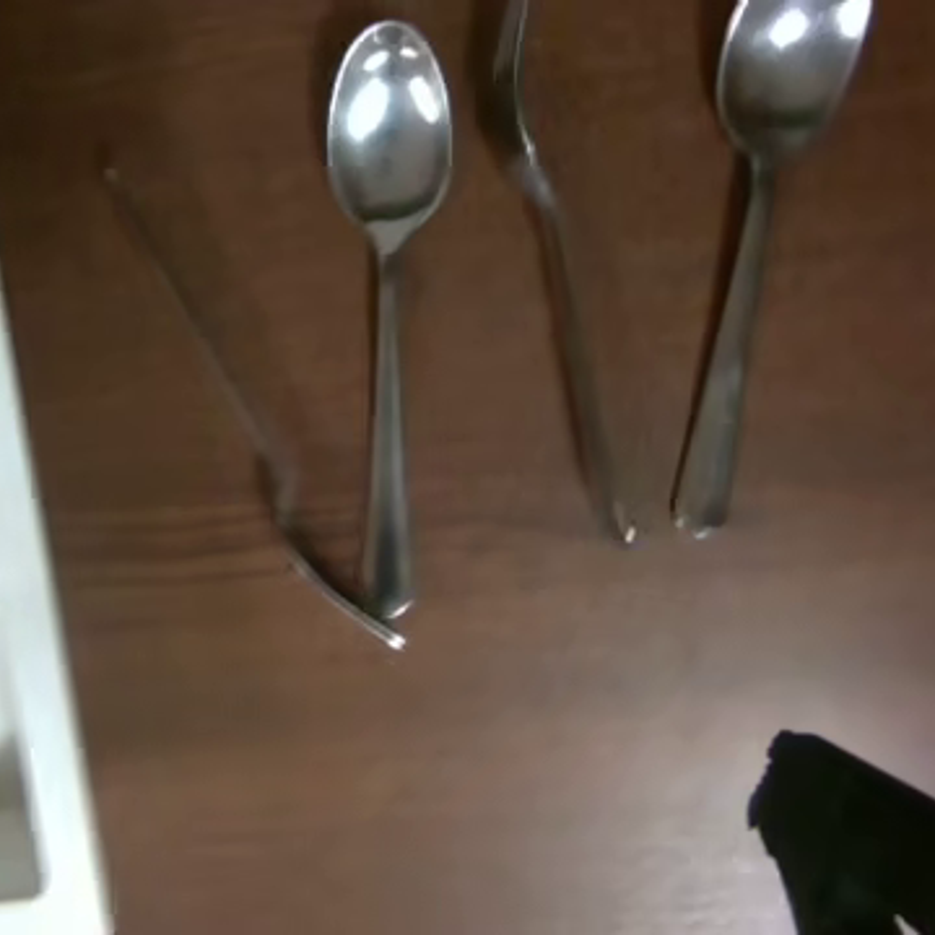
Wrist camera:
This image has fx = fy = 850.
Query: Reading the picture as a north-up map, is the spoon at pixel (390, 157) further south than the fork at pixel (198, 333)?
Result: no
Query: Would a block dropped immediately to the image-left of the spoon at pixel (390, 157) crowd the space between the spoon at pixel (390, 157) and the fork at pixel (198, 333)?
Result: yes
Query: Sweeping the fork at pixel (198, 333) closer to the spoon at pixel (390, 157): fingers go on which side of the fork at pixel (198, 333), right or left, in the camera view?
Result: left
